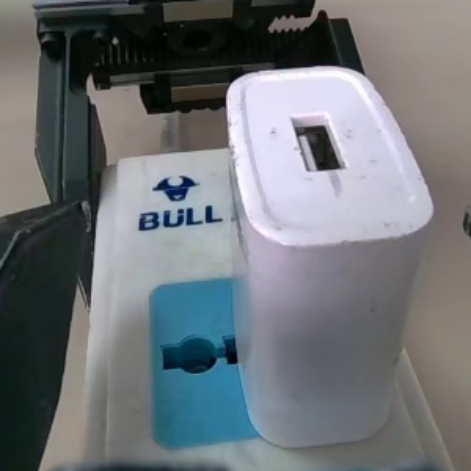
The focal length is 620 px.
The object referred to as the white charger is roughly 6.2 cm long.
Measured across, the white charger comes to 2.5 cm.
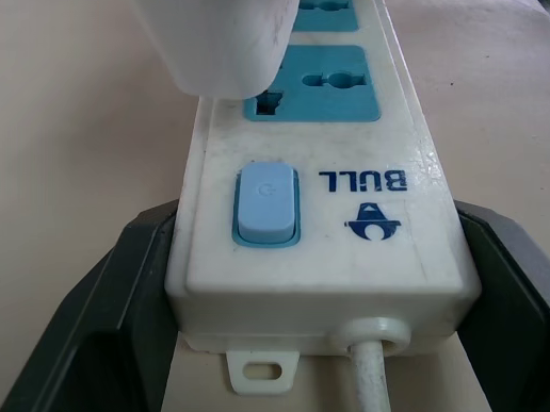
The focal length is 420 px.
Measured across, the blue switch comes to 1.3 cm.
